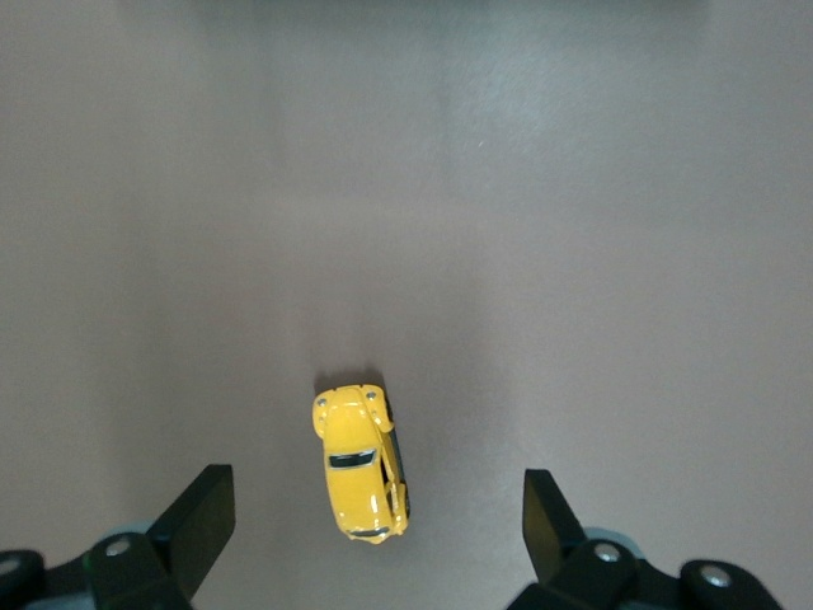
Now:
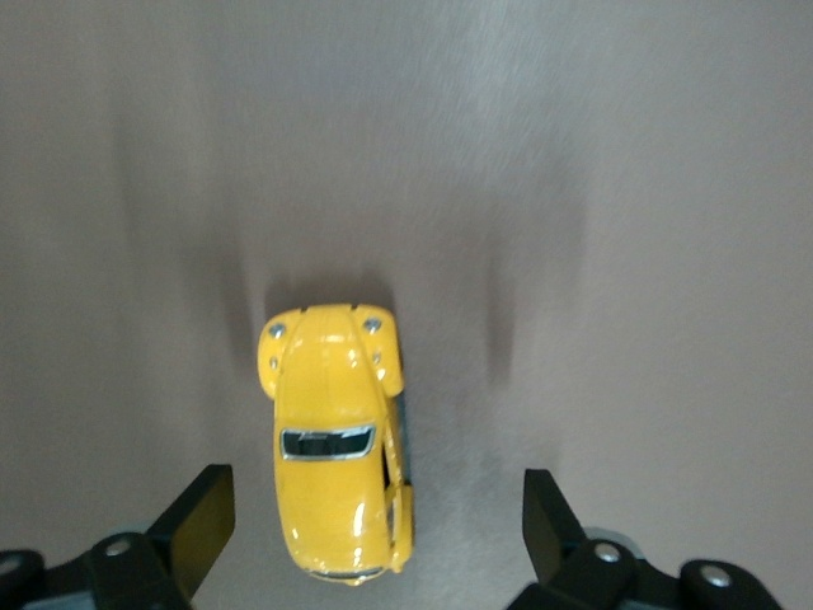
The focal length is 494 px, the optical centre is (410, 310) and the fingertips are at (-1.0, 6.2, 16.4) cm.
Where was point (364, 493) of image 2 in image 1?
[373, 485]
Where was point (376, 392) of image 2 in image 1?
[375, 430]
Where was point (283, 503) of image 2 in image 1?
[332, 494]
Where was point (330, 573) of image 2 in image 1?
[359, 528]
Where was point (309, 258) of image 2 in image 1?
[335, 361]
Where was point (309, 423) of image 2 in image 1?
[341, 450]
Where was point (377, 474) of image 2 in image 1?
[379, 474]
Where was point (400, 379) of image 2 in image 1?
[389, 423]
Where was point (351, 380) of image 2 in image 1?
[361, 425]
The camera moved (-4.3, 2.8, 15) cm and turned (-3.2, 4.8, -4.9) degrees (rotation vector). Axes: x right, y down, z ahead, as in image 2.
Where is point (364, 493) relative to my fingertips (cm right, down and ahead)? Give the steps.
Match in image 1: (373, 485)
Lens distortion: small
Without the rotation = (373, 485) rotated by (3.2, -4.8, 4.9) degrees = (318, 451)
Shift in x = 318 − 364 = -46 px
Pixels from centre = 318 − 410 = -92 px
Depth = (focal length × move right − pixels from centre × move ahead) ÷ shift = (494 × (-4.3) − (-92) × 15) ÷ (-46) = (-2124.2 − (-1380)) ÷ (-46) = -744.2 ÷ (-46) = 16.2 cm
Right of the camera = (x − centre x) × depth ÷ focal length = (364 − 410) × 16.2 ÷ 494 = -1.5 cm
Down from the camera = (y − centre y) × depth ÷ focal length = (493 − 310) × 16.2 ÷ 494 = 6.0 cm
Offset = (right, down, depth) − fingertips = (-1.5, 6.0, 16.2) − (-1.0, 6.2, 16.4) = (-0.5, -0.2, -0.2) cm
Between the fingers? yes
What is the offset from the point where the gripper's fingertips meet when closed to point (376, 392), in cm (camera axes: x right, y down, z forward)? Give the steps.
Match in image 1: (375, 430)
Lens distortion: small
Without the rotation = (375, 430) rotated by (3.2, -4.8, 4.9) degrees = (325, 397)
Shift in x = 325 − 376 = -51 px
Pixels from centre = 325 − 410 = -85 px
Depth = (focal length × move right − pixels from centre × move ahead) ÷ shift = (494 × (-4.3) − (-85) × 15) ÷ (-51) = (-2124.2 − (-1275)) ÷ (-51) = -849.2 ÷ (-51) = 16.7 cm
Right of the camera = (x − centre x) × depth ÷ focal length = (376 − 410) × 16.7 ÷ 494 = -1.1 cm
Down from the camera = (y − centre y) × depth ÷ focal length = (392 − 310) × 16.7 ÷ 494 = 2.8 cm
Offset = (right, down, depth) − fingertips = (-1.1, 2.8, 16.7) − (-1.0, 6.2, 16.4) = (-0.1, -3.4, 0.3) cm
Between the fingers? no
